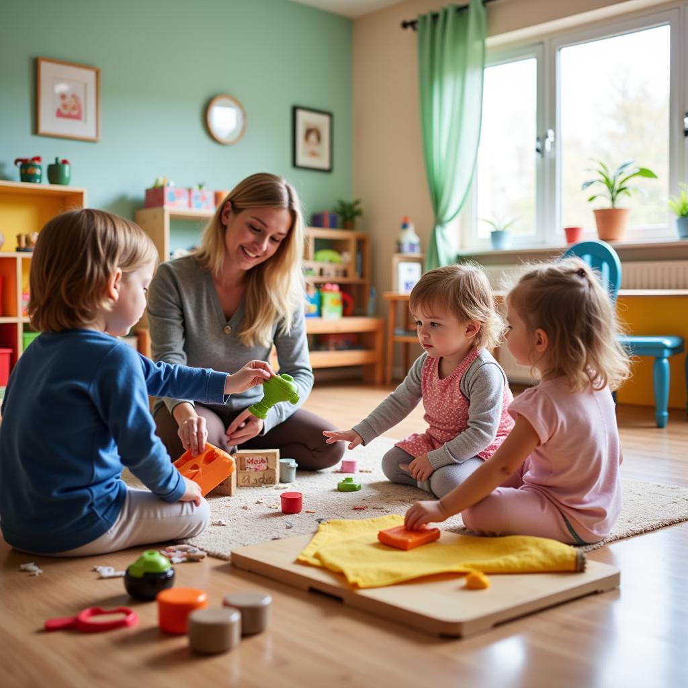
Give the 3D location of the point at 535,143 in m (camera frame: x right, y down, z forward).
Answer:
(1.11, -1.16, 4.66)

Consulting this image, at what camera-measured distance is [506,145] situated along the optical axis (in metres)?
4.87

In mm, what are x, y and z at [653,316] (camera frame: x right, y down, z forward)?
(1479, -130, 3844)

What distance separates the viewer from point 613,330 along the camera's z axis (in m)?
1.53

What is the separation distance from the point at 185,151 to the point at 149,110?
303 millimetres

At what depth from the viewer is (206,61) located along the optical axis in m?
4.75

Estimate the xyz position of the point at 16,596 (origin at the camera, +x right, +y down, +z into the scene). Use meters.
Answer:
(-0.52, 0.40, 1.28)

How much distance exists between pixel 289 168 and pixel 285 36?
827 millimetres

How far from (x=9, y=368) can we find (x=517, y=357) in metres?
2.99

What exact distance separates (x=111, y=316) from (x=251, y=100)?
12.5 ft

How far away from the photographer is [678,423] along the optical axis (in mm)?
3322

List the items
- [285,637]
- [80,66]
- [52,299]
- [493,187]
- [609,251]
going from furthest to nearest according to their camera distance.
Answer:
[493,187] > [80,66] > [609,251] > [52,299] > [285,637]

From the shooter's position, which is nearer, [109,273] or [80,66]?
[109,273]

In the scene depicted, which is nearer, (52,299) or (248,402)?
(52,299)

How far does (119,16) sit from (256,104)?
0.97 meters

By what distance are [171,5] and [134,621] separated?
165 inches

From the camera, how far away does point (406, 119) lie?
5199 mm

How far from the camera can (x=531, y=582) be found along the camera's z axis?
4.15 feet

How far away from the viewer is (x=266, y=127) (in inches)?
199

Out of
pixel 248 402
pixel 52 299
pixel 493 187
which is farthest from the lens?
pixel 493 187

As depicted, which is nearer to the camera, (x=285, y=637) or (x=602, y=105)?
(x=285, y=637)

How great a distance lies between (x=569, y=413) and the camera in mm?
1498

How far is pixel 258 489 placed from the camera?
6.75 feet
